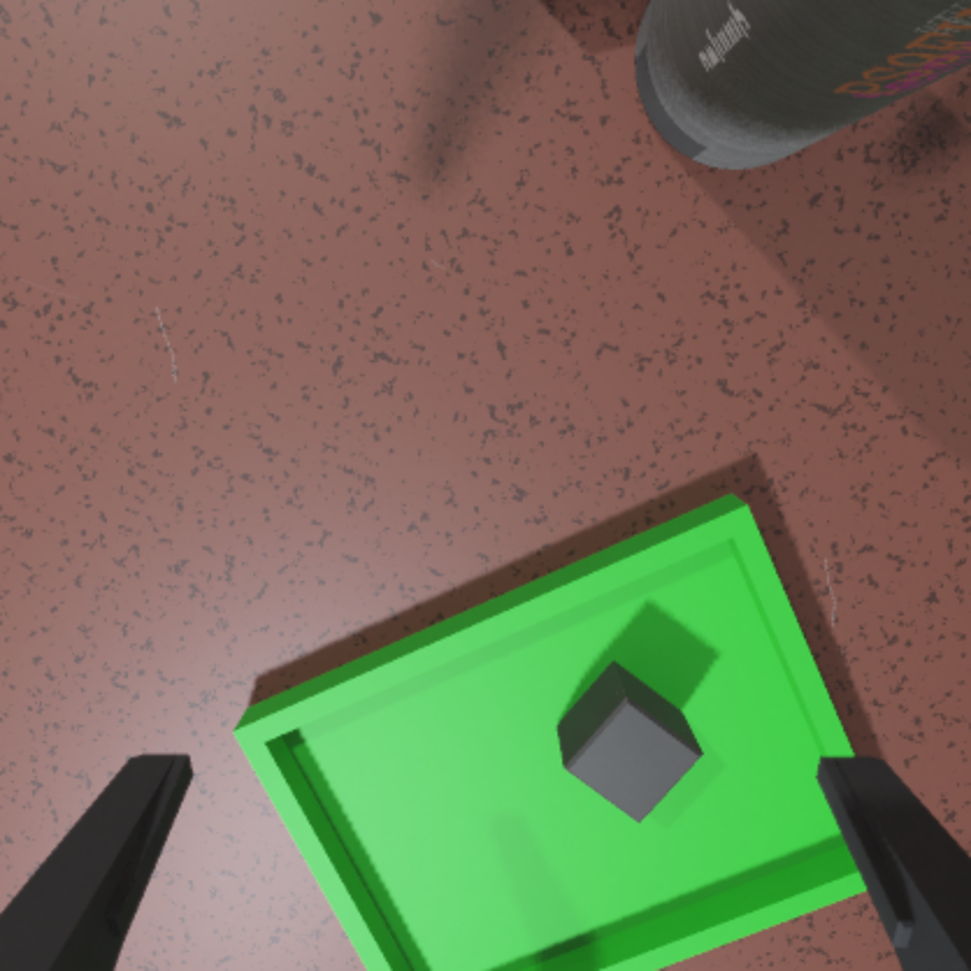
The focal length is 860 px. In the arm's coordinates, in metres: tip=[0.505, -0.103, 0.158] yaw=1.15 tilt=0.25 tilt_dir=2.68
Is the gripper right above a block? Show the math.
Block: at (626, 742)
Spot straight below the gripper: (492, 551)
Gap right in the picture: about 0.034 m
Gap up in the picture: about -0.043 m
Picture right, in the arm's axes = (cos(yaw), sin(yaw)) = (cos(1.15), sin(1.15)) = (0.408, 0.913)
Picture up, in the arm's axes = (-sin(yaw), cos(yaw)) = (-0.913, 0.408)
Move = gap right * picture right + gap up * picture up = 0.034 * (0.408, 0.913) + (-0.043) * (-0.913, 0.408) = (0.053, 0.013) m
Goal = tip + move = (0.505, -0.103) + (0.053, 0.013) = (0.558, -0.090) m
Length of the move = sqrt(0.053^2 + 0.013^2) = 0.055 m
Lined up (within 0.02 m)? 0.055 >= 0.02, so no
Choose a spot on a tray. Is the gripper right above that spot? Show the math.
Tray: at (521, 846)
Spot straight below the gripper: (492, 551)
Gap right in the picture: about 0.007 m
Gap up in the picture: about -0.091 m
Picture right, in the arm's axes = (cos(yaw), sin(yaw)) = (cos(1.15), sin(1.15)) = (0.408, 0.913)
Picture up, in the arm's axes = (-sin(yaw), cos(yaw)) = (-0.913, 0.408)
Move = gap right * picture right + gap up * picture up = 0.007 * (0.408, 0.913) + (-0.091) * (-0.913, 0.408) = (0.086, -0.031) m
Goal = tip + move = (0.505, -0.103) + (0.086, -0.031) = (0.591, -0.134) m
Length of the move = sqrt(0.086^2 + (-0.031)^2) = 0.091 m
Lined up (within 0.02 m)? 0.091 >= 0.02, so no
